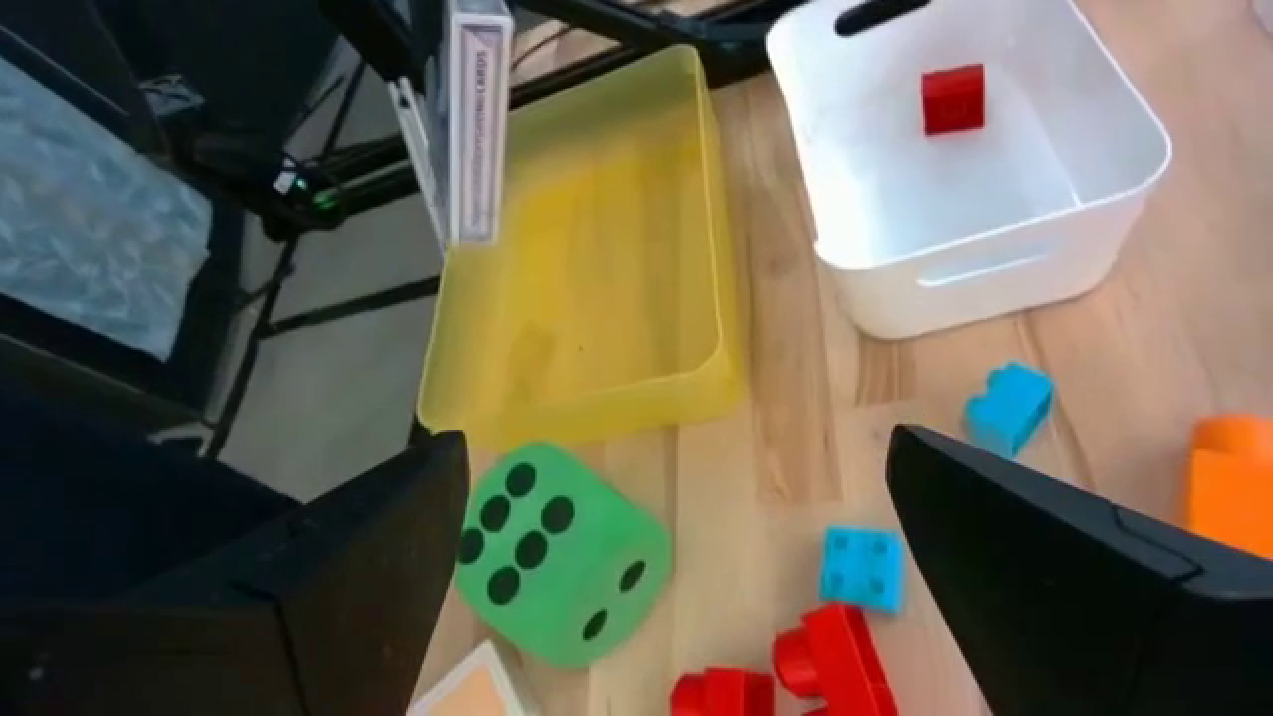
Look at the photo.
Measured from the camera, is the yellow tray at (585, 341) closer or farther than the blue block at (864, 565)?
Answer:
farther
Compared with the blue block at (864, 565), is the green die at (563, 573) on the right or the left in the picture?
Answer:
left
Which horizontal direction in the frame leads the yellow tray at (585, 341) to the blue block at (864, 565)?
Answer:
right
